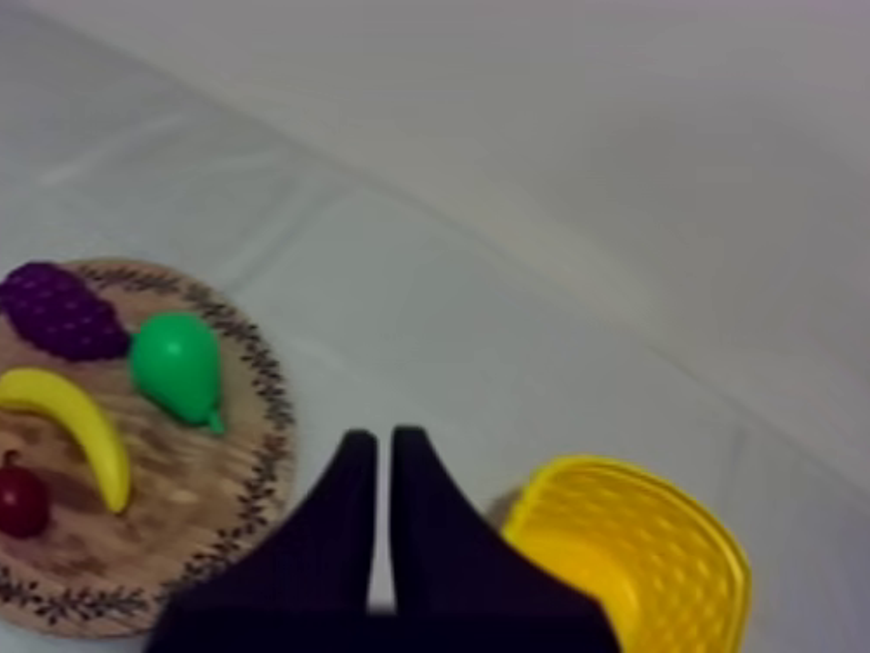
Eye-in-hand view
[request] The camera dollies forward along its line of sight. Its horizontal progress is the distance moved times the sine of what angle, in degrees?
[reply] 37 degrees
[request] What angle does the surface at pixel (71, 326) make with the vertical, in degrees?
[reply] 34 degrees
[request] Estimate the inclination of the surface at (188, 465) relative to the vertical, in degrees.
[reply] 87 degrees
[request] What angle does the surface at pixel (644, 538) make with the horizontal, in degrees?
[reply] 82 degrees
